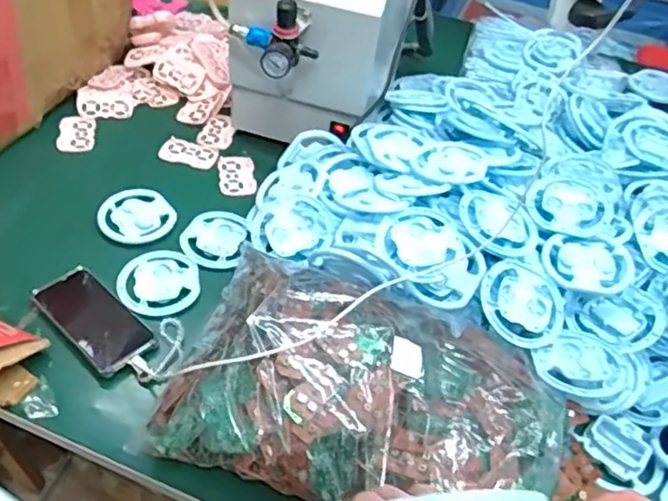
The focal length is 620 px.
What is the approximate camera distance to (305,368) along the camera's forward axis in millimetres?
614

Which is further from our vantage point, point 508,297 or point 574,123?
point 574,123

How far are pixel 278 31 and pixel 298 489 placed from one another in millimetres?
574

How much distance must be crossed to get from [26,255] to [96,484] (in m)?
0.468

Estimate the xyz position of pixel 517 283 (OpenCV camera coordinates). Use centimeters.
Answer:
(22.2, 4.0, 77.2)

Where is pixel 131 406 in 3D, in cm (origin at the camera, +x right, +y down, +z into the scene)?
(-22.7, 17.4, 68.8)

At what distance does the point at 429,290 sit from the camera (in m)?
0.768

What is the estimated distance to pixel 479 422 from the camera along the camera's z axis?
624mm

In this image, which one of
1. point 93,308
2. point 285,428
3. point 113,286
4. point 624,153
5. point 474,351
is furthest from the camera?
point 93,308

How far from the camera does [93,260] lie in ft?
2.653

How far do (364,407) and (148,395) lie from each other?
10.05 inches

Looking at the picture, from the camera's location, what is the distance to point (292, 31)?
83.9 centimetres

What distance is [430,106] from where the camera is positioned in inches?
42.00

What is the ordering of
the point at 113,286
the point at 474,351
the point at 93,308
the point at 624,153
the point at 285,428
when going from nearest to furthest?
1. the point at 285,428
2. the point at 474,351
3. the point at 113,286
4. the point at 624,153
5. the point at 93,308

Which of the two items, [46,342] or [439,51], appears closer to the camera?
[46,342]

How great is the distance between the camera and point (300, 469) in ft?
1.886

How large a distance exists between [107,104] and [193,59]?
17.3cm

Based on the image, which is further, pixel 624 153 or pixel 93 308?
pixel 93 308

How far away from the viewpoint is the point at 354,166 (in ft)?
3.004

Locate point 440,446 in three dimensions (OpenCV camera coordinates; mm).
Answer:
(98, 183, 587)

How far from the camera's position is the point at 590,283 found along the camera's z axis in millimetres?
786

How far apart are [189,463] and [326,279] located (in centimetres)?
24.5

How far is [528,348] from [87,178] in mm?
667
